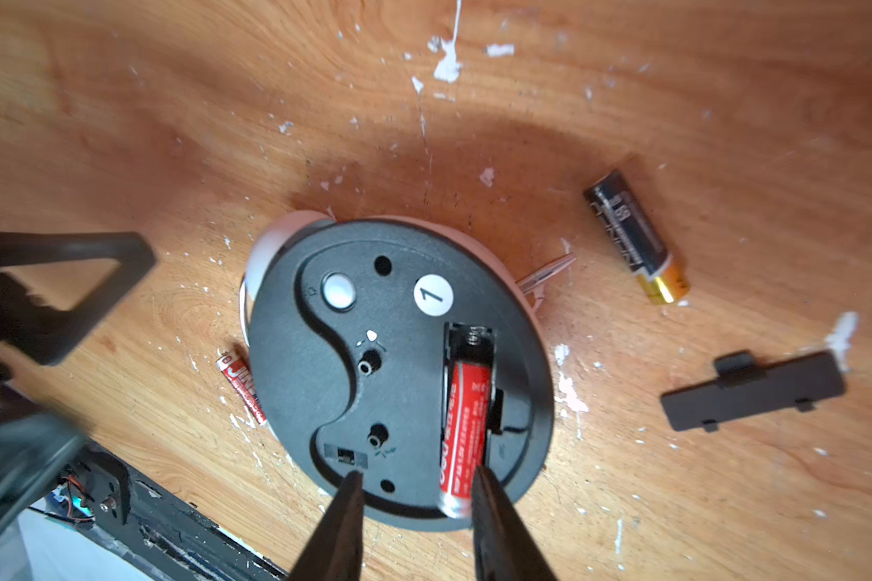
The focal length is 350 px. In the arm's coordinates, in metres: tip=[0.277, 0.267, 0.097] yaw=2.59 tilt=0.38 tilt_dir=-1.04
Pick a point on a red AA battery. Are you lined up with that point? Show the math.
Red AA battery: at (470, 390)
Where the gripper would land: (447, 431)
Error right in the image ≈ 0.007 m
Error up in the image ≈ 0.014 m
Image right, in the arm's axes = (cos(yaw), sin(yaw)) = (cos(2.59), sin(2.59)) = (-0.852, 0.524)
Image up, in the arm's axes = (-sin(yaw), cos(yaw)) = (-0.524, -0.852)
Move = error right * image right + error up * image up = 0.007 * (-0.852, 0.524) + 0.014 * (-0.524, -0.852) = (-0.013, -0.008) m
Target = tip + move = (0.277, 0.267) + (-0.013, -0.008) = (0.264, 0.259) m
Distance to move = sqrt((-0.013)^2 + (-0.008)^2) = 0.015 m
Lined up (within 0.02 m)? 0.015 < 0.02, so yes
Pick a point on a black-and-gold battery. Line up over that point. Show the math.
Black-and-gold battery: at (612, 199)
Where the gripper would land: (447, 431)
Error right in the image ≈ 0.045 m
Error up in the image ≈ 0.070 m
Image right, in the arm's axes = (cos(yaw), sin(yaw)) = (cos(2.59), sin(2.59)) = (-0.852, 0.524)
Image up, in the arm's axes = (-sin(yaw), cos(yaw)) = (-0.524, -0.852)
Move = error right * image right + error up * image up = 0.045 * (-0.852, 0.524) + 0.070 * (-0.524, -0.852) = (-0.075, -0.036) m
Target = tip + move = (0.277, 0.267) + (-0.075, -0.036) = (0.202, 0.231) m
Distance to move = sqrt((-0.075)^2 + (-0.036)^2) = 0.083 m
Lined up to begin with (within 0.02 m)? 0.083 >= 0.02, so no
